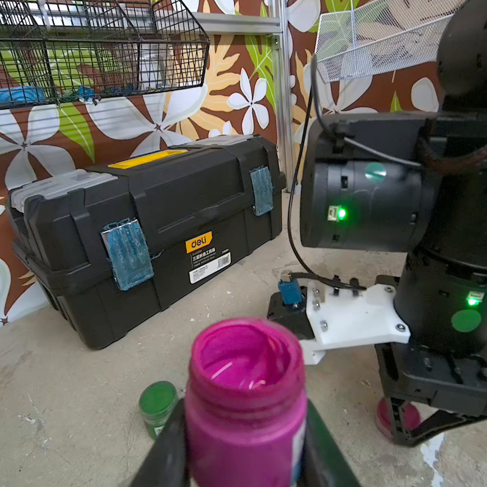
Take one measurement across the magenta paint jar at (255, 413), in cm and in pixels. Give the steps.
Physical size ≈ 2.9 cm
Endpoints: (185, 413), (306, 413)
Apparent size = 306 - 185 = 121 px
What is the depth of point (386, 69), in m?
0.600
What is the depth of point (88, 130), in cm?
53.1
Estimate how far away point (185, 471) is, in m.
0.078
